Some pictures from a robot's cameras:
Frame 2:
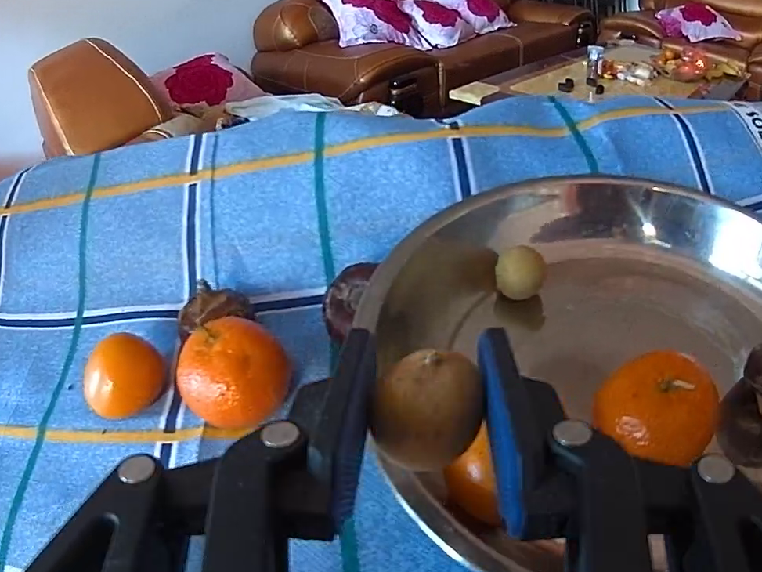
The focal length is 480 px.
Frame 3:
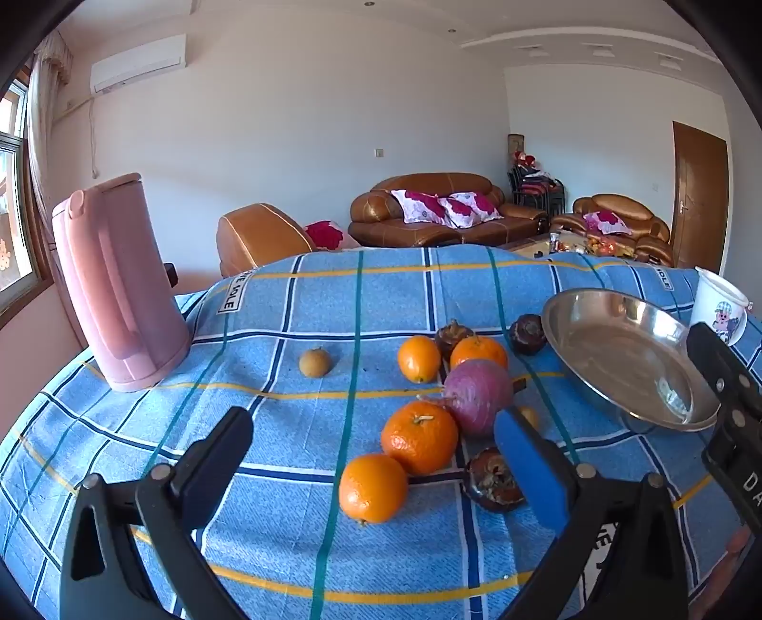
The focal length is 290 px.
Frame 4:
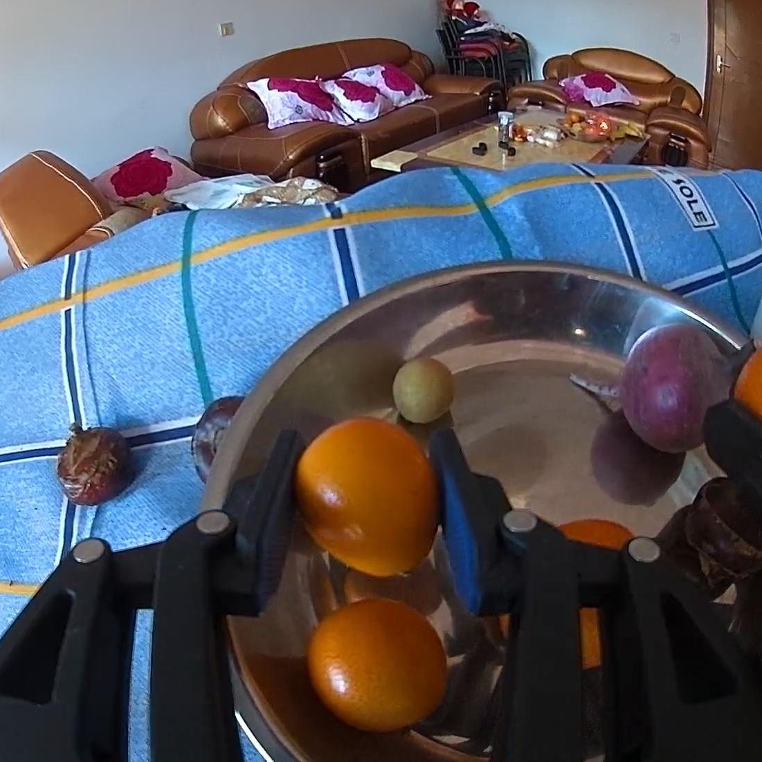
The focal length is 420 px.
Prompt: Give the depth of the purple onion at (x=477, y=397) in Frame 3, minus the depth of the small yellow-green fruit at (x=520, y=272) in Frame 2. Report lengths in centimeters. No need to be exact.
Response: -6

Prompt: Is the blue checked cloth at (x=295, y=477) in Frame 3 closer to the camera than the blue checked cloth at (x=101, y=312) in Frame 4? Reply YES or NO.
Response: YES

